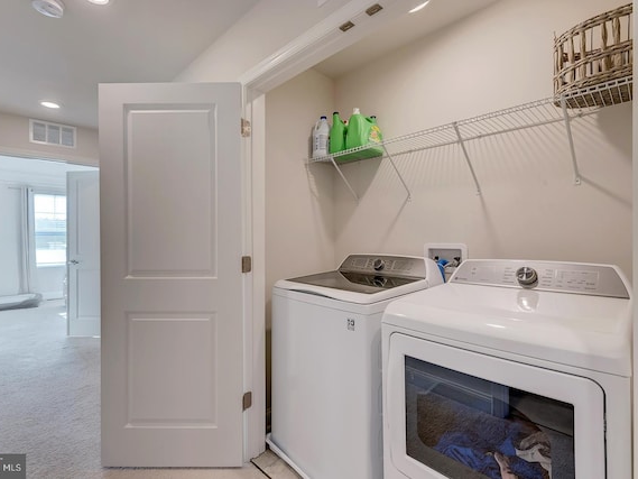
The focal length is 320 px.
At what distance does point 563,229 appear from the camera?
1472 millimetres

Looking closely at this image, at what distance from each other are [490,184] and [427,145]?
0.42 meters

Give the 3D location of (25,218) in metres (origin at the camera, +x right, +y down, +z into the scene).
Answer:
(-5.35, -0.39, 5.66)

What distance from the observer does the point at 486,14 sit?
1653mm

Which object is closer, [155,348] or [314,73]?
[155,348]

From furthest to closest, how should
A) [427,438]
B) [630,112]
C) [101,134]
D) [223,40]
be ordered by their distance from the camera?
[223,40], [101,134], [630,112], [427,438]

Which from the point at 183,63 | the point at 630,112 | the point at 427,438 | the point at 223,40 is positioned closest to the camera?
the point at 427,438

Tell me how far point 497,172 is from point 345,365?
1201 mm

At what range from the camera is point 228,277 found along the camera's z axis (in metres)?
1.61

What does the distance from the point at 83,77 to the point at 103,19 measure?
0.87 metres

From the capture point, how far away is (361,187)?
221 cm

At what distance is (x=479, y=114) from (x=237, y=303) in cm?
157

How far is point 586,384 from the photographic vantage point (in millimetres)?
756

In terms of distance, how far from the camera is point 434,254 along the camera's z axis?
6.12 feet

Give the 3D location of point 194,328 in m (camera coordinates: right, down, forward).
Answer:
(-0.63, 0.45, 1.61)

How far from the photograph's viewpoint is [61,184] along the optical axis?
5.99 m

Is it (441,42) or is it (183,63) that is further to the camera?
(183,63)

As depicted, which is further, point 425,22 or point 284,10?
point 425,22

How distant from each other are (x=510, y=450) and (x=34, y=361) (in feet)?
12.6

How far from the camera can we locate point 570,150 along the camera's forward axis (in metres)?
1.43

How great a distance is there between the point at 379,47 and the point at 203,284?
5.69 feet

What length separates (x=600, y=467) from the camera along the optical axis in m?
0.75

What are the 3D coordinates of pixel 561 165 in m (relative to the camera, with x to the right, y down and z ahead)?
(1.07, -0.33, 1.47)
